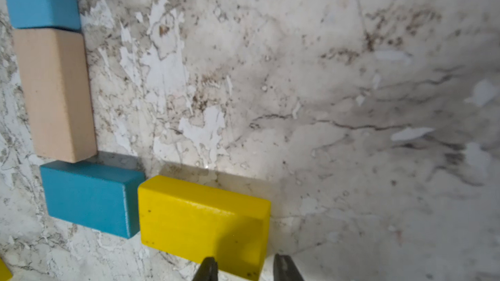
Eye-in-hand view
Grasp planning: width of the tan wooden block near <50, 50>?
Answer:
That'd be about 3.2 cm.
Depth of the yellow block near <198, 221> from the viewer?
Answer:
It's about 9.5 cm away.
